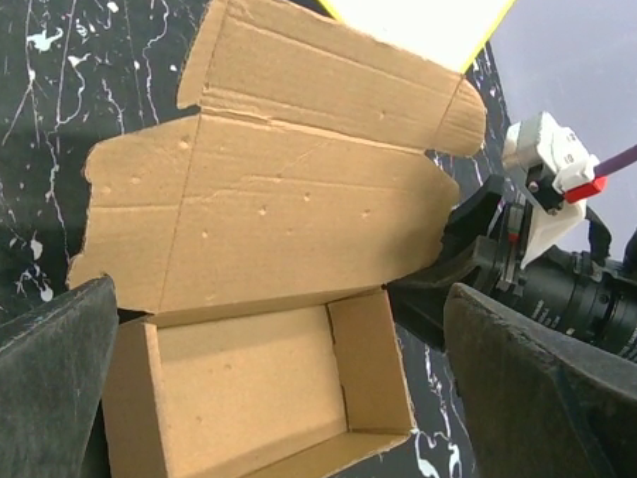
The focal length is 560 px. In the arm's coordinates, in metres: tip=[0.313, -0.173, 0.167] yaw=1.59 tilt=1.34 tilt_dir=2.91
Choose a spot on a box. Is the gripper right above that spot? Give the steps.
Box: at (254, 221)
Where the gripper would land: (36, 350)
Offset right in the image ~ 0.059 m
Offset up in the image ~ 0.058 m
Image right, in the arm's axes = (cos(yaw), sin(yaw)) = (cos(1.59), sin(1.59)) = (-0.019, 1.000)
Image up, in the arm's axes = (-sin(yaw), cos(yaw)) = (-1.000, -0.019)
Move = offset right * image right + offset up * image up = 0.059 * (-0.019, 1.000) + 0.058 * (-1.000, -0.019) = (-0.059, 0.058) m
Target = tip + move = (0.313, -0.173) + (-0.059, 0.058) = (0.254, -0.115) m
Length of the move = sqrt((-0.059)**2 + 0.058**2) = 0.083 m
Lined up (within 0.02 m)? 0.083 >= 0.02, so no
